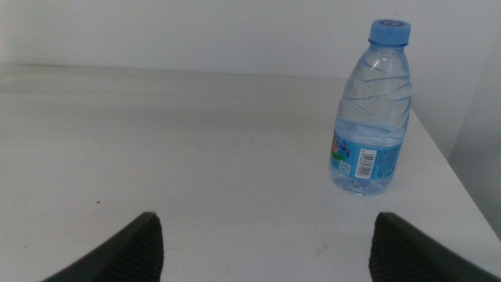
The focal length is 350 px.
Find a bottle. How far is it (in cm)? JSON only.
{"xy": [374, 103], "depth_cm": 31.4}
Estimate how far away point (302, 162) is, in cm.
41.1
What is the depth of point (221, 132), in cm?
46.1
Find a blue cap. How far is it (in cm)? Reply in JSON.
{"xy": [390, 30], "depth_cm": 28.7}
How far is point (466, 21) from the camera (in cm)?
56.0
